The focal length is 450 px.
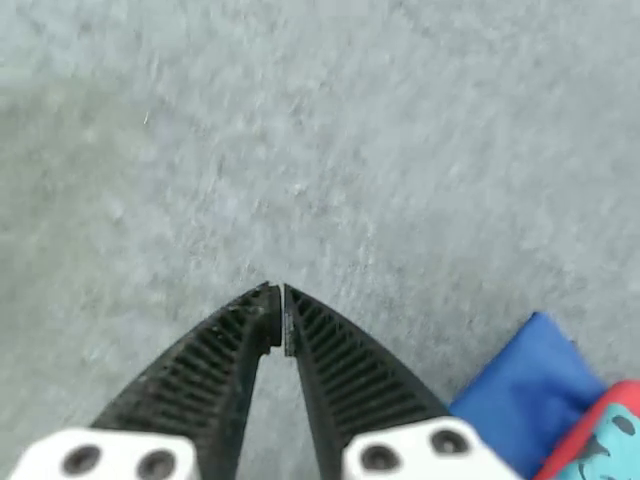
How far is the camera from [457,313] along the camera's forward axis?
0.932 feet

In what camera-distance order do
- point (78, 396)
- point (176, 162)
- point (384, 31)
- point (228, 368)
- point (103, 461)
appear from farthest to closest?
point (384, 31) → point (176, 162) → point (78, 396) → point (228, 368) → point (103, 461)

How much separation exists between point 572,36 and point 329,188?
0.814ft

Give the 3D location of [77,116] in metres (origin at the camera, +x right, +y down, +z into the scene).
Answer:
(-0.137, -0.068, 0.265)

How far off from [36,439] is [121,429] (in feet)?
0.613

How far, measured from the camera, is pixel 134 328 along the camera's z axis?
242 mm

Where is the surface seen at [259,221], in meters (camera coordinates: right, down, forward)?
(-0.033, -0.007, 0.272)

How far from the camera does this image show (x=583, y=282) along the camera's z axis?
0.310 metres

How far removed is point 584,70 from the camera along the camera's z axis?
0.359 meters

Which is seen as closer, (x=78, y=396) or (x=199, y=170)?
(x=78, y=396)

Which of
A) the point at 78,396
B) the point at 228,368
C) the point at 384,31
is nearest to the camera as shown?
the point at 228,368

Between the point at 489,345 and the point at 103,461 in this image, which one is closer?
the point at 103,461

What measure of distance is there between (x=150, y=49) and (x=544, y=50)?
11.48 inches

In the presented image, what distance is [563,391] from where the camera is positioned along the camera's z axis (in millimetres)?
248

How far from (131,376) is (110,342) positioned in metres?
0.021

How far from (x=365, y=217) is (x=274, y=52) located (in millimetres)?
126

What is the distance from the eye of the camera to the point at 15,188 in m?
0.248

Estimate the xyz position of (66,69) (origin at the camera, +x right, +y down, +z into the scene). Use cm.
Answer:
(-14.7, -9.8, 27.1)

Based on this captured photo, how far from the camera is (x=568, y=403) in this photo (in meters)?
0.245

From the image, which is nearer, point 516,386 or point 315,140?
point 516,386

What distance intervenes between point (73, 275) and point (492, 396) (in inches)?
9.15

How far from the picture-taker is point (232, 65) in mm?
294

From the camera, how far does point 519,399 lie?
24.2 centimetres
